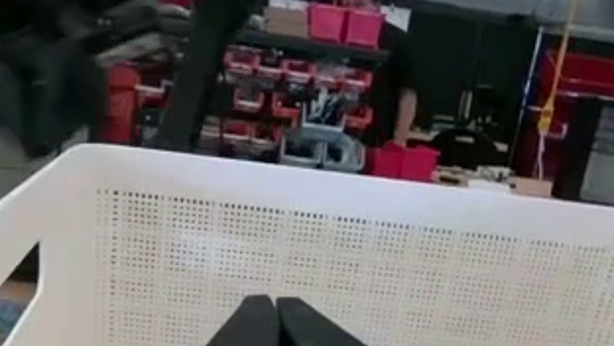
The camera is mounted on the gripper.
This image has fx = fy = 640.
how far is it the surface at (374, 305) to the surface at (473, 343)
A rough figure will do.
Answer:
0.06 metres
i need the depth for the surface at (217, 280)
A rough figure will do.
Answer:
0.37 metres
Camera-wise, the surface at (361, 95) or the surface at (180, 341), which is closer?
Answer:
the surface at (180, 341)
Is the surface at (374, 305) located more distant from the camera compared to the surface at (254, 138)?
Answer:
no
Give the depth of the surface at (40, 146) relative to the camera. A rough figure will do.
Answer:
0.39 metres
